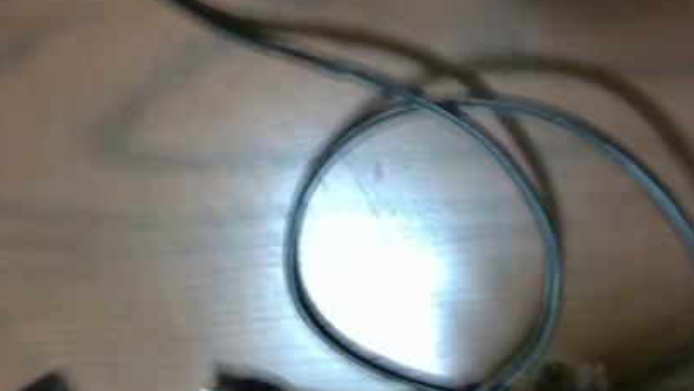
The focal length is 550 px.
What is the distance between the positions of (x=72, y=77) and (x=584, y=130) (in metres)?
0.178

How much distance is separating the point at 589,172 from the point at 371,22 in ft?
0.278

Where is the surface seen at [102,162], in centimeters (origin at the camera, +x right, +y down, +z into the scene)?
(-9.6, -1.3, 20.8)

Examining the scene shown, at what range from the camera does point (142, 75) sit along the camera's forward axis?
0.637 feet

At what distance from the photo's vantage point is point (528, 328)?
20.8cm

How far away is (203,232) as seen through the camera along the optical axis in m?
0.213

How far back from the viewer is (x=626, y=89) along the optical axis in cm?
17.7

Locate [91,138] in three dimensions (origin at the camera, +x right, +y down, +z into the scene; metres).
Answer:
(-0.099, -0.022, 0.205)

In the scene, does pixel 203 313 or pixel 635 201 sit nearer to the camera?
pixel 635 201

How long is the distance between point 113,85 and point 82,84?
0.013 m

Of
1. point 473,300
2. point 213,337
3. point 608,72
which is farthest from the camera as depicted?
point 213,337

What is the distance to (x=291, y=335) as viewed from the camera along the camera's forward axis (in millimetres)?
223

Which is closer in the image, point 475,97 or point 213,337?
point 475,97

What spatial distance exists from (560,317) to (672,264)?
0.039 meters

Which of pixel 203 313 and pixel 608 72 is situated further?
pixel 203 313

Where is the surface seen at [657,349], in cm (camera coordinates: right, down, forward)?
(10.9, 5.5, 20.4)

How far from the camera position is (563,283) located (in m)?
0.200

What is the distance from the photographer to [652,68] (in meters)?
0.174

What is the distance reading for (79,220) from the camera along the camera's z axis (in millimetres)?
219

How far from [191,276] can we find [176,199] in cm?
3.3

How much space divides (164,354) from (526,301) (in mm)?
153

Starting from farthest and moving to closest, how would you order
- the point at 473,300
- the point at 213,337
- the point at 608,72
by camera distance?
the point at 213,337
the point at 473,300
the point at 608,72

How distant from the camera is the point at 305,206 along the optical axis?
0.203m
